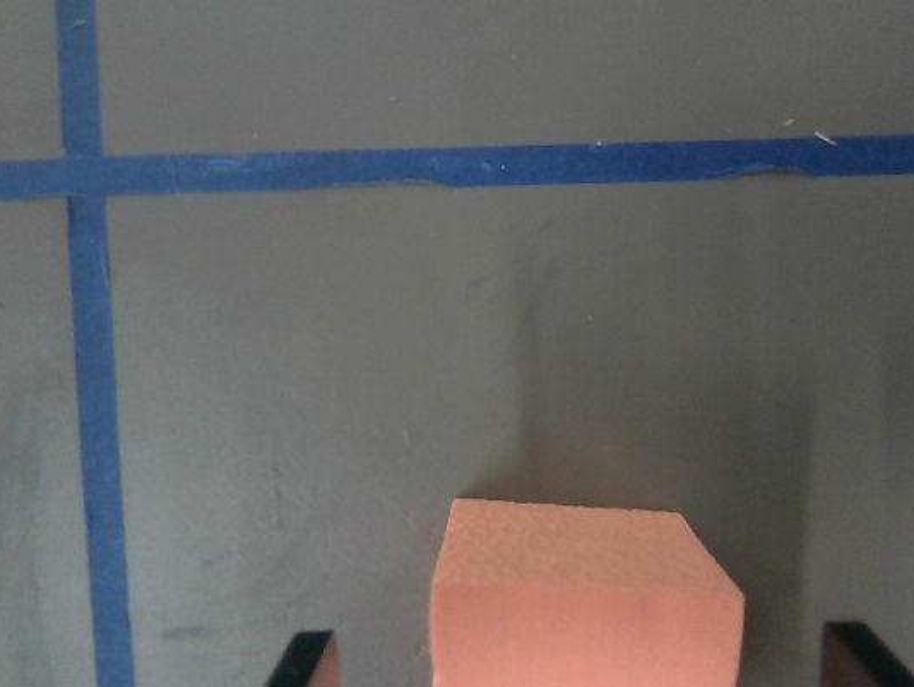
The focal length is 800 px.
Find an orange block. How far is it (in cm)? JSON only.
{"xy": [589, 622], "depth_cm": 14.9}
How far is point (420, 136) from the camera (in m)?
0.197
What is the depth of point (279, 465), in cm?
20.5
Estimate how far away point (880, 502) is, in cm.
20.5
